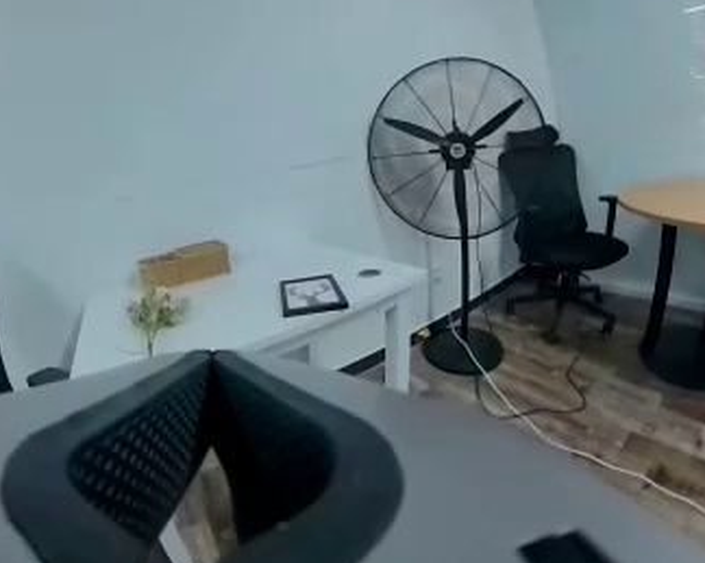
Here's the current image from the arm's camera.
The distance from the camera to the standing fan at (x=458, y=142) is 133.6 cm.
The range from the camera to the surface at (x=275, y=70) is 107.3 cm.
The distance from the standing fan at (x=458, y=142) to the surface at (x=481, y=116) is 16.2 cm.
